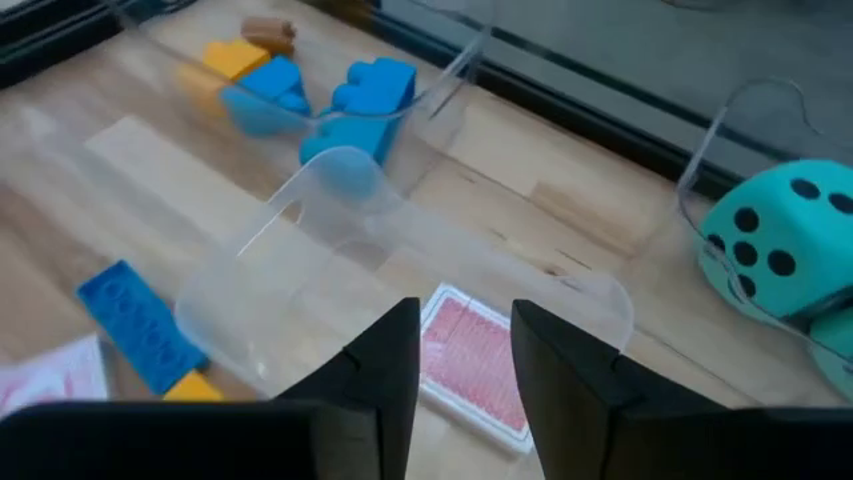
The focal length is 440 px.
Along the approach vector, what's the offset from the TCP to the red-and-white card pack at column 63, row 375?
10.3 cm

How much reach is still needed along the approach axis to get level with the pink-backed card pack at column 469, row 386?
12.7 cm

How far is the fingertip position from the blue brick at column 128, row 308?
25.7 cm

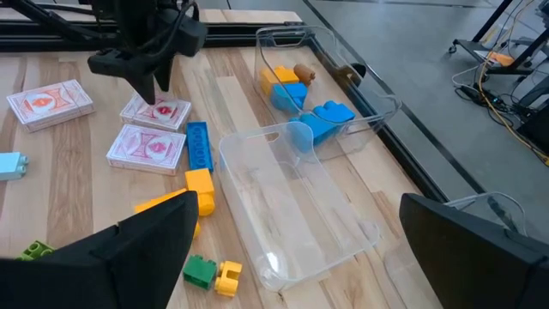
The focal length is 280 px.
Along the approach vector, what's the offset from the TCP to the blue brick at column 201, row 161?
28.6 cm

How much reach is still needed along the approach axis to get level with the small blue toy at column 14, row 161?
22.6 cm

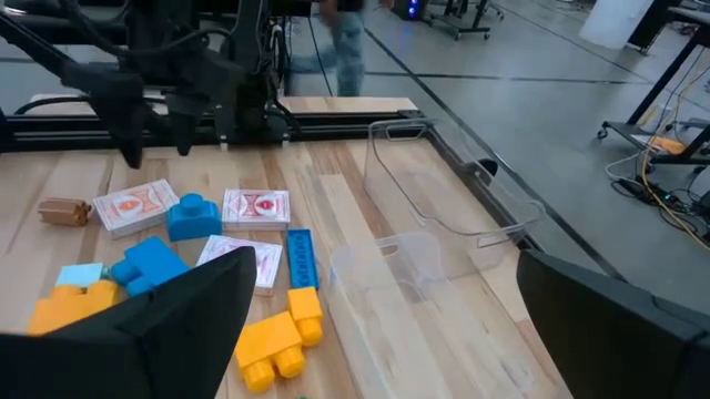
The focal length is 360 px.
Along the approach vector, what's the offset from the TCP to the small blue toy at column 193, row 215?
32.2 cm

